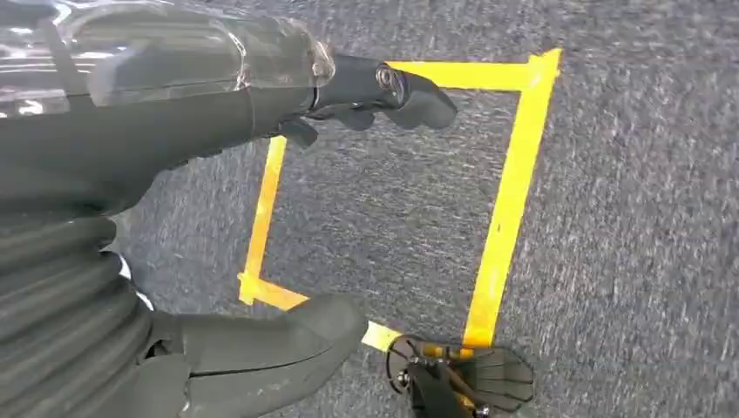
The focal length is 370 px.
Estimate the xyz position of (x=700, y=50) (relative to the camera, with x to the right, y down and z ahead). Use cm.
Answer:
(32.4, -16.1, 36.9)

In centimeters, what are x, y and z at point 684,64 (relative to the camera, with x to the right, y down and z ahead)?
(31.1, -14.8, 37.2)

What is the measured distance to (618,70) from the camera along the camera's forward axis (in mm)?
395

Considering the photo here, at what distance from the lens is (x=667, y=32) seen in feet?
1.251

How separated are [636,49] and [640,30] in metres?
0.021

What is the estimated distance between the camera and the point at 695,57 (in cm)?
37.0

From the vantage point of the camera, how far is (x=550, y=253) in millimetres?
408

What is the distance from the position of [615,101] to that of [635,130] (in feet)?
0.122

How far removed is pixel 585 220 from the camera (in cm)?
39.4

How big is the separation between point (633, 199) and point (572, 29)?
0.203m

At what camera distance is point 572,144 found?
40.8cm

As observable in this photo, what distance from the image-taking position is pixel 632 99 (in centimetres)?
38.7

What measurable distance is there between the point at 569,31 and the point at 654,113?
0.130 meters

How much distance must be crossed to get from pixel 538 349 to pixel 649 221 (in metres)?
0.175

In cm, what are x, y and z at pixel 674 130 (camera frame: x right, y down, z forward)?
(29.9, -8.1, 37.0)

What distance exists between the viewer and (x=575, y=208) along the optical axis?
1.310 ft

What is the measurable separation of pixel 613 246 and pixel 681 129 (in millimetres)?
133

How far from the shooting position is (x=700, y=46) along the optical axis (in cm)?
36.9
